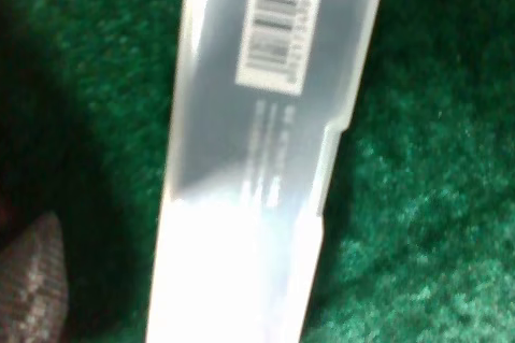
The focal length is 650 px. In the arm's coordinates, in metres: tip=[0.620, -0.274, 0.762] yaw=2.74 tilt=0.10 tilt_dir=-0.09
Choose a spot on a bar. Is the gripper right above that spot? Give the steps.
Bar: at (271, 96)
Where the gripper would land: (315, 198)
Error right in the picture ≈ -0.009 m
Error up in the picture ≈ 0.023 m
Picture right, in the arm's axes = (cos(yaw), sin(yaw)) = (cos(2.74), sin(2.74)) = (-0.920, 0.391)
Picture up, in the arm's axes = (-sin(yaw), cos(yaw)) = (-0.391, -0.920)
Move = error right * picture right + error up * picture up = -0.009 * (-0.920, 0.391) + 0.023 * (-0.391, -0.920) = (-0.001, -0.025) m
Target = tip + move = (0.620, -0.274) + (-0.001, -0.025) = (0.619, -0.299) m
Length of the move = sqrt((-0.001)^2 + (-0.025)^2) = 0.025 m
Lined up (within 0.02 m)? 0.025 >= 0.02, so no
